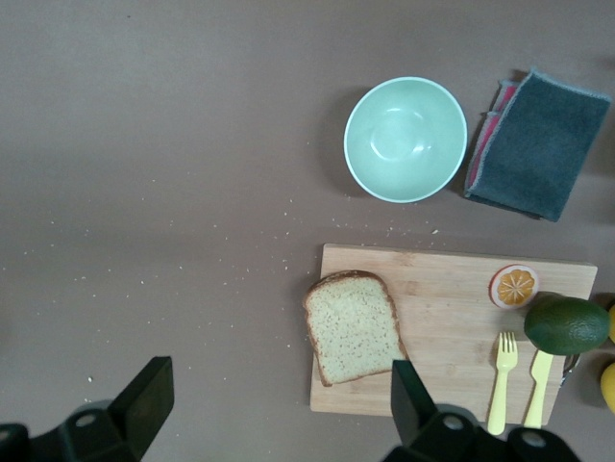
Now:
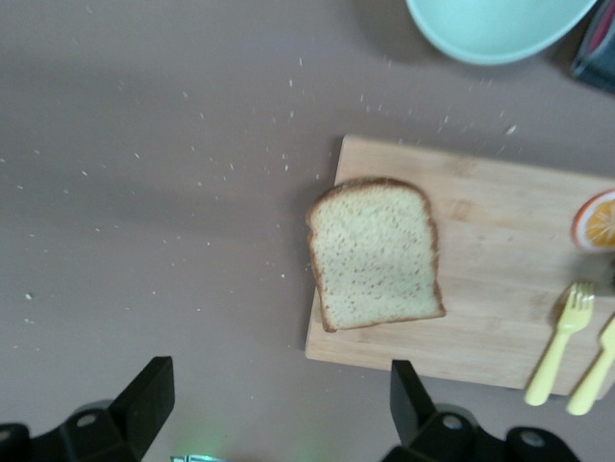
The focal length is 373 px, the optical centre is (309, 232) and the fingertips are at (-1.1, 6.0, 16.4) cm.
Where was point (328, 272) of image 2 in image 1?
[321, 340]
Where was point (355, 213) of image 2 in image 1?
[336, 297]
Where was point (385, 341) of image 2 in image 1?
[371, 390]
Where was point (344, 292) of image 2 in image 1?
[334, 354]
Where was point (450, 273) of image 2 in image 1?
[410, 333]
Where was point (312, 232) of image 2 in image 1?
[308, 312]
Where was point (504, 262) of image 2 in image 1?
[448, 321]
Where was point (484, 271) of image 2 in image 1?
[435, 330]
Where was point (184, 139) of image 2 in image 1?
[214, 254]
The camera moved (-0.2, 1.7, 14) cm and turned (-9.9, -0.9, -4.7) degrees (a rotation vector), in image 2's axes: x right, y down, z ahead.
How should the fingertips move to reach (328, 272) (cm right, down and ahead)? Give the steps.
Match in image 1: (321, 340)
Lens distortion: small
Corrected for the turn = (321, 340) rotated by (9.9, 0.9, 4.7) degrees = (320, 274)
Parallax in x = 320 - 328 = -8 px, too small to triangulate
Depth by eye ≈ 32.7 cm
Right of the camera = (x - centre x) · depth / focal length = (328 - 309) · 32.7 / 373 = 1.7 cm
Down from the camera = (y - centre y) · depth / focal length = (272 - 232) · 32.7 / 373 = 3.5 cm
From the fingertips = (right, down, depth) - fingertips = (1.7, 3.5, 32.7) - (-1.1, 6.0, 16.4) = (2.8, -2.5, 16.3) cm
If I closed now, would that point be between the fingertips? no
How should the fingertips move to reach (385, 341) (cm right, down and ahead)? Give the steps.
Match in image 1: (371, 390)
Lens distortion: small
Corrected for the turn = (371, 390) rotated by (9.9, 0.9, 4.7) degrees = (363, 323)
Parallax in x = 363 - 385 = -22 px
Pixels from centre = 363 - 309 = 54 px
Depth = (focal length · move right - pixels from centre · move ahead) / parallax = (373 · (-0.2) - 54 · 14) / (-22) = (-74.6 - 756) / (-22) = -830.6 / (-22) = 37.8 cm
Right of the camera = (x - centre x) · depth / focal length = (385 - 309) · 37.8 / 373 = 7.7 cm
Down from the camera = (y - centre y) · depth / focal length = (341 - 232) · 37.8 / 373 = 11.0 cm
From the fingertips = (right, down, depth) - fingertips = (7.7, 11.0, 37.8) - (-1.1, 6.0, 16.4) = (8.8, 5.0, 21.4) cm
If I closed now, would that point be between the fingertips? no
